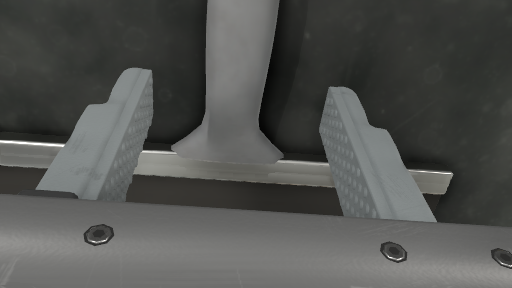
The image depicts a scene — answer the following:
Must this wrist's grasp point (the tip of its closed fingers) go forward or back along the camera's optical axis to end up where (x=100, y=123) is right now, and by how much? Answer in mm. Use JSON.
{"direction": "back", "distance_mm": 44}

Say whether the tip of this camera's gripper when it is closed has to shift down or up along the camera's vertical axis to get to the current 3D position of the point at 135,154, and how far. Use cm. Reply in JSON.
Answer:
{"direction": "down", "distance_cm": 2.0}

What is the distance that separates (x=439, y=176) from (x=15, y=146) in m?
0.222

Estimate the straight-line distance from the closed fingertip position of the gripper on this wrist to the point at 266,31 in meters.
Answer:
0.036

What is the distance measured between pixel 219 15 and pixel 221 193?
4.00 inches

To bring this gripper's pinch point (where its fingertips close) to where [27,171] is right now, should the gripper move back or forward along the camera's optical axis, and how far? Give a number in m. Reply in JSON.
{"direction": "forward", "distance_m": 0.059}

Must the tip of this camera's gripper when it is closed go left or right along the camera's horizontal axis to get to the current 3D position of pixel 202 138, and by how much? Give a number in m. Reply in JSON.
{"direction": "left", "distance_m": 0.020}

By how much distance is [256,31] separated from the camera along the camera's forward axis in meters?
0.176

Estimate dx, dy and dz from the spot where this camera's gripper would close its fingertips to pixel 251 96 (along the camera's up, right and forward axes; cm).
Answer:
(0.5, 0.4, 3.1)

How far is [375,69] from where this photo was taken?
21.1 centimetres

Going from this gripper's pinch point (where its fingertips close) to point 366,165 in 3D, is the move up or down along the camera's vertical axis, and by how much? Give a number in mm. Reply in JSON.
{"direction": "down", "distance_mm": 23}

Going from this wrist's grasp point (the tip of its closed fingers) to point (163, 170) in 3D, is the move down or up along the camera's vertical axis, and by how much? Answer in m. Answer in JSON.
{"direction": "down", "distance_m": 0.031}

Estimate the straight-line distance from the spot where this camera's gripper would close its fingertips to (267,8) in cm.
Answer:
4.1

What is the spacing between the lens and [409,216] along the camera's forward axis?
0.332ft

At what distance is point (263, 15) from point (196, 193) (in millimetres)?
107

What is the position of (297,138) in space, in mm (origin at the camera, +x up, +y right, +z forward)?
(3, 23, 229)

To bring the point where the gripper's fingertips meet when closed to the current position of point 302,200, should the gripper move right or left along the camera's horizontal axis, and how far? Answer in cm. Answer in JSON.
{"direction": "right", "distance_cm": 3.3}

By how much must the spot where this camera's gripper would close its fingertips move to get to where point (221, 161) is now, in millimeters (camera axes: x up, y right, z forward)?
(-26, -11, 55)

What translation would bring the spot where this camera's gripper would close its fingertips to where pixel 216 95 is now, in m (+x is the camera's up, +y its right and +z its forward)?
(0.006, -0.012, 0.030)

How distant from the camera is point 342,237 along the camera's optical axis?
0.248ft
